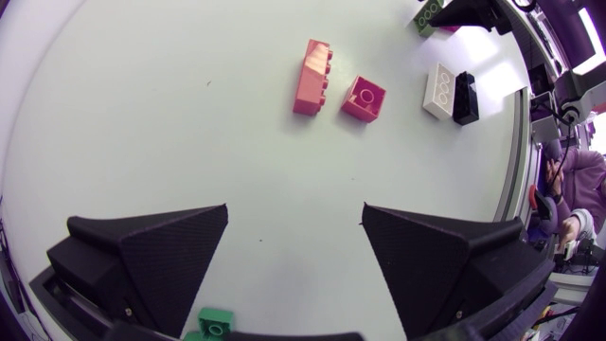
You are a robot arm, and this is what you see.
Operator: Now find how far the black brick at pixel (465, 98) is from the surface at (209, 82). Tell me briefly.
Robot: Approximately 0.287 meters.
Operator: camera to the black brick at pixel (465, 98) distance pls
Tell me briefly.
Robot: About 0.189 meters from the camera.
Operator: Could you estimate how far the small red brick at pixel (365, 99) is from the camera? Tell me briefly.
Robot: Looks like 0.188 meters.
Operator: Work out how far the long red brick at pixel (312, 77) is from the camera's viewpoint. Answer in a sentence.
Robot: It's about 0.168 meters away.
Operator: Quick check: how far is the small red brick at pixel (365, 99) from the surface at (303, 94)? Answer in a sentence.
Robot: I get 0.063 meters.
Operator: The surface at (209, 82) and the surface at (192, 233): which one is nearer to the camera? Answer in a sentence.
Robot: The surface at (192, 233) is nearer.
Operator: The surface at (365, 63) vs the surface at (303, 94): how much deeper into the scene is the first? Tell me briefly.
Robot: 0.044 meters.
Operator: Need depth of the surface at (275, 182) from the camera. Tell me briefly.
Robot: 0.184 meters, roughly.
